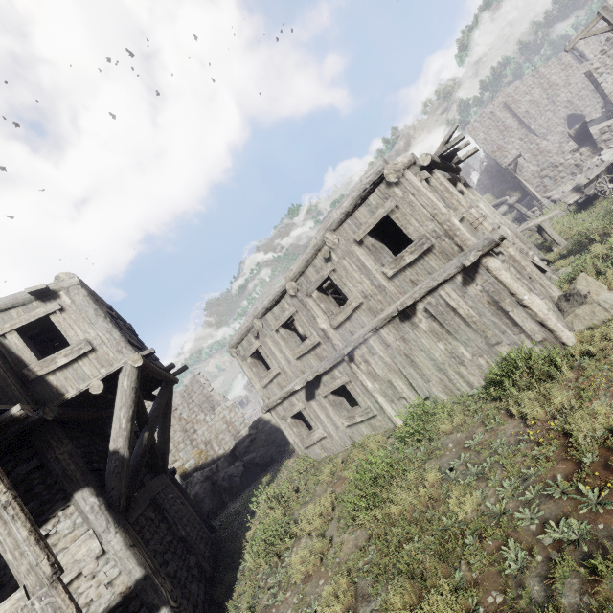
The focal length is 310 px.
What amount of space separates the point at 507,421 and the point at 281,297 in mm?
6857

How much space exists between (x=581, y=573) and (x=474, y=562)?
108 cm

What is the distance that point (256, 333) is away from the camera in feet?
36.7

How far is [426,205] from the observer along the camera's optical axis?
6.82 m

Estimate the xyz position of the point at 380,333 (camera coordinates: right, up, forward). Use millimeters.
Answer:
(2030, -747, 8383)

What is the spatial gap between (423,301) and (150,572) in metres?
8.24

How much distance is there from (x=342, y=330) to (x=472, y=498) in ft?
17.3

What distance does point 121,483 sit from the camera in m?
6.69

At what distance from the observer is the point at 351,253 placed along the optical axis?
323 inches

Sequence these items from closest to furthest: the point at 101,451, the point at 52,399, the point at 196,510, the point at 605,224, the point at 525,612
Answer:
the point at 525,612, the point at 52,399, the point at 101,451, the point at 605,224, the point at 196,510

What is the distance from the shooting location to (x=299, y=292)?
966 cm

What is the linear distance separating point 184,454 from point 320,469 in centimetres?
1466

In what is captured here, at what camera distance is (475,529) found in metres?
4.16

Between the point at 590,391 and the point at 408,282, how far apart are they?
12.9 ft

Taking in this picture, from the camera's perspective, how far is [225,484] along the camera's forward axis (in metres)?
15.8

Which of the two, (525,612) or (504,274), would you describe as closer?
(525,612)

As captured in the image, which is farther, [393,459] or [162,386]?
[162,386]

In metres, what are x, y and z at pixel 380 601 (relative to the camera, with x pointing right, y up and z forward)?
(1.02, -4.07, 4.23)

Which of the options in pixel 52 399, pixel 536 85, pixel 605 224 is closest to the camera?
pixel 52 399

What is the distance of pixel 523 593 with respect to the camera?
3014mm

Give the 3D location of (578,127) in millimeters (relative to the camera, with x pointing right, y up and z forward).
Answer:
(23588, 15517, 26625)

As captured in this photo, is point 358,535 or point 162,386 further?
point 162,386

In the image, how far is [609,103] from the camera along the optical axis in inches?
888
